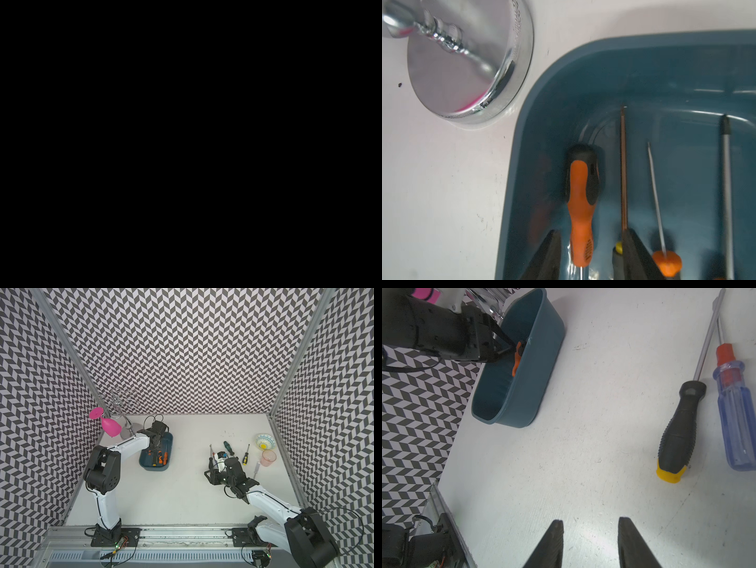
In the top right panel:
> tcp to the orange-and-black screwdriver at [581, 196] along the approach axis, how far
~2.9 centimetres
